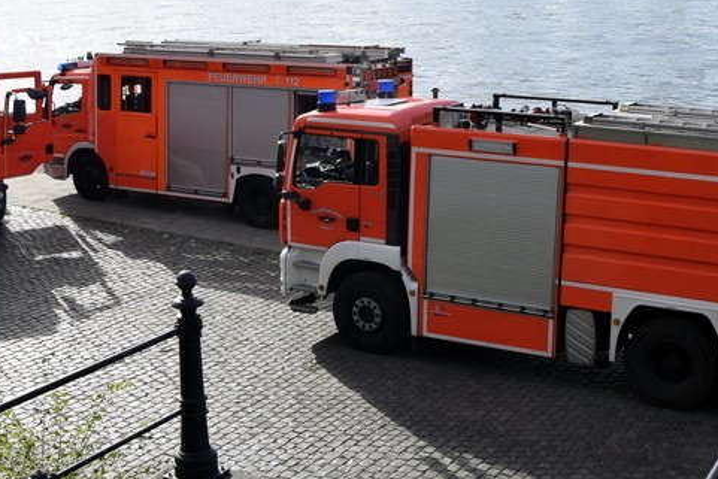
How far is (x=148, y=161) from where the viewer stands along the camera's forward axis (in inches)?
761

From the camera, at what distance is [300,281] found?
12.8 m

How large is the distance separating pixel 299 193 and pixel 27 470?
5371 mm

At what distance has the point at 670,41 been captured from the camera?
6431 cm

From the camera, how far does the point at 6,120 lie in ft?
61.2

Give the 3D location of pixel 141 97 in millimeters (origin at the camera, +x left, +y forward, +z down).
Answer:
(3512, 19264, -2295)

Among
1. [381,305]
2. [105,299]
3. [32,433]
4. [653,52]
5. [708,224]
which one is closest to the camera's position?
[32,433]

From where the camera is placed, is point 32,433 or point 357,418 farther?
point 357,418

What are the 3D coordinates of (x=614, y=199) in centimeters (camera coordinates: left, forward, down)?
(-229, 1057, -36)

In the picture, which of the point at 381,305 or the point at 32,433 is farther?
the point at 381,305

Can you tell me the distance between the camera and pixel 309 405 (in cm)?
1080

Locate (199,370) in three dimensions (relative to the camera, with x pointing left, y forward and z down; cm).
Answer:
(109, 828, 89)

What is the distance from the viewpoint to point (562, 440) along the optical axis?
9955 millimetres

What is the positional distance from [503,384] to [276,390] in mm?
2149

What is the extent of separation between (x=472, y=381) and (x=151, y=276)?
5.48m

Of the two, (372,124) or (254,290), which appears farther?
(254,290)

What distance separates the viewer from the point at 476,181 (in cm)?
1128

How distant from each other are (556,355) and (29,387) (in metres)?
4.91

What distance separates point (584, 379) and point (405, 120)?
3151 millimetres

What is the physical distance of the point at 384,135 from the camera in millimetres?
11979

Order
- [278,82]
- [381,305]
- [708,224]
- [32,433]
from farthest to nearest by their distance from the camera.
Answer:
[278,82]
[381,305]
[708,224]
[32,433]

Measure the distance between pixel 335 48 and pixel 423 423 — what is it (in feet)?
33.3

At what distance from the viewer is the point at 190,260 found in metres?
16.2
